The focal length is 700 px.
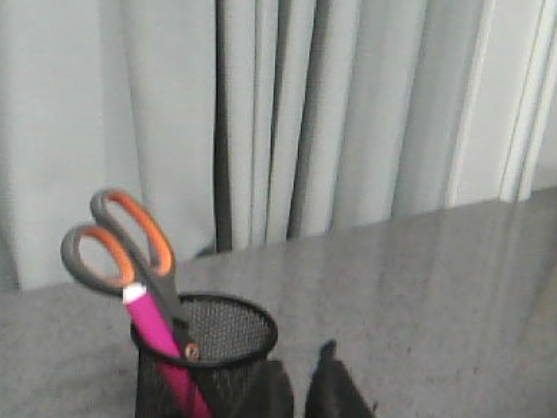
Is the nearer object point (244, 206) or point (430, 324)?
point (430, 324)

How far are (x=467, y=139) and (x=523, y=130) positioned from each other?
0.123m

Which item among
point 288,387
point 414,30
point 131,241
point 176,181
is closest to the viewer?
point 288,387

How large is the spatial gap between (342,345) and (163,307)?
0.761ft

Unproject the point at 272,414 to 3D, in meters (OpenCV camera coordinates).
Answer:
(-0.001, 0.027, 0.092)

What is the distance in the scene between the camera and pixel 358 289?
2.390 feet

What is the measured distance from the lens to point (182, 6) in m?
0.681

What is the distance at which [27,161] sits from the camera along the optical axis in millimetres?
620

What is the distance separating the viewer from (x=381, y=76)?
2.882 feet

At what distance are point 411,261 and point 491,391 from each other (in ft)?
0.835

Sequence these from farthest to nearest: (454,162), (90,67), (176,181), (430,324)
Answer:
(454,162), (176,181), (430,324), (90,67)

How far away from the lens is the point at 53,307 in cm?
62.9

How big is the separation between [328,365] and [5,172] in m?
0.575

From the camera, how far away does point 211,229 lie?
80.5 cm

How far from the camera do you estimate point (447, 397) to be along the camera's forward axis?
562mm

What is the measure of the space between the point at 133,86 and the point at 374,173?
1.196ft

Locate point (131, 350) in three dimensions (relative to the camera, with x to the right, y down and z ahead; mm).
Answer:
(-120, 115, 580)

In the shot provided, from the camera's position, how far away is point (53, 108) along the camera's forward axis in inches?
24.08

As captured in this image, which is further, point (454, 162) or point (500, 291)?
point (454, 162)

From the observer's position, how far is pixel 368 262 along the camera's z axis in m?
0.794

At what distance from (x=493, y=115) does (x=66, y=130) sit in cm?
66.0

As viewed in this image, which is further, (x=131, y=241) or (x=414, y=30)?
(x=414, y=30)

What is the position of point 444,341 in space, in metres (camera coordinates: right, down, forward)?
(0.153, 0.122, 0.646)
